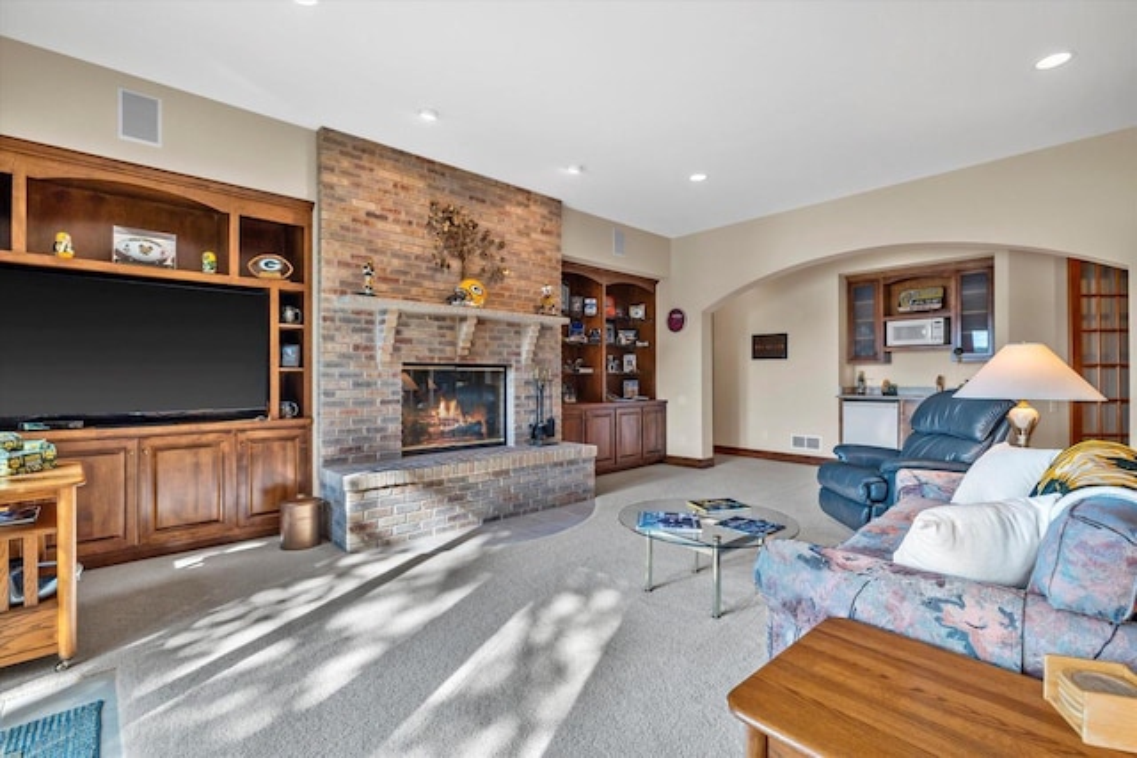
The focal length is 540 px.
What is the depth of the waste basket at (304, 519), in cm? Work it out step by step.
Edge pixels: (301, 494), (301, 550)
True span ≈ 37.6 cm
Span in the image = 550 − 494 = 56 px
Distance from the camera = focal length × true span ÷ span in the image = 540 × 37.6 ÷ 56 = 362.6 cm
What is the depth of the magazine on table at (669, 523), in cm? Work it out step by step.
Edge pixels: (637, 519), (700, 524)
True span ≈ 34.0 cm
Span in the image = √((700 − 637)² + (524 − 519)²) = 63 px
Distance from the camera = focal length × true span ÷ span in the image = 540 × 34.0 ÷ 63 = 291.4 cm
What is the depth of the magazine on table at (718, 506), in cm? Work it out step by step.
Edge pixels: (688, 508), (749, 504)
True span ≈ 36.1 cm
Span in the image = √((749 − 688)² + (508 − 504)²) = 61 px
Distance from the camera = focal length × true span ÷ span in the image = 540 × 36.1 ÷ 61 = 319.6 cm
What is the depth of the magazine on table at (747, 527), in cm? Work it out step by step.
Edge pixels: (718, 521), (784, 529)
True span ≈ 34.3 cm
Span in the image = √((784 − 718)² + (529 − 521)²) = 66 px
Distance from the camera = focal length × true span ÷ span in the image = 540 × 34.3 ÷ 66 = 280.6 cm
